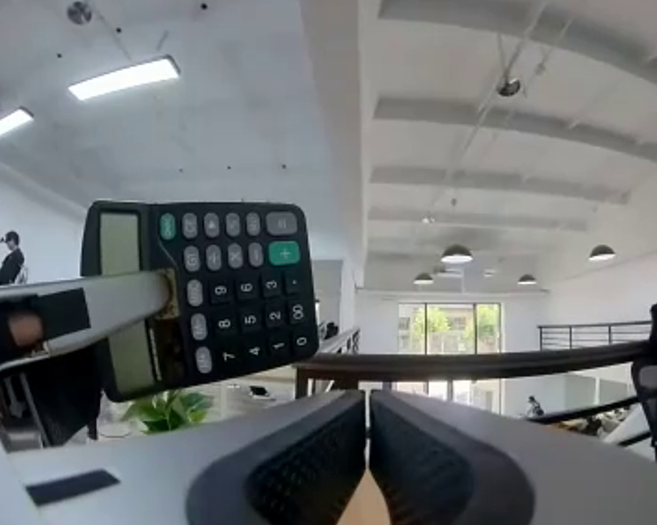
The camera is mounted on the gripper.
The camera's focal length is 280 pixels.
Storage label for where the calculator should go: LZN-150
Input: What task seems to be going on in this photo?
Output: Handling a calculator with grippers
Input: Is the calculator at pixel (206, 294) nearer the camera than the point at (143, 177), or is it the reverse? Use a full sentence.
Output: Of the calculator at pixel (206, 294) and the point at (143, 177), the shallower in depth is the calculator at pixel (206, 294).
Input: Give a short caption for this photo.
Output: Calculator held up in a bright, high-ceilinged room
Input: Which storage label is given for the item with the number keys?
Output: It should go to the place labelled LZN-150.
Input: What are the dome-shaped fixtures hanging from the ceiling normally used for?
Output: Lighting the room
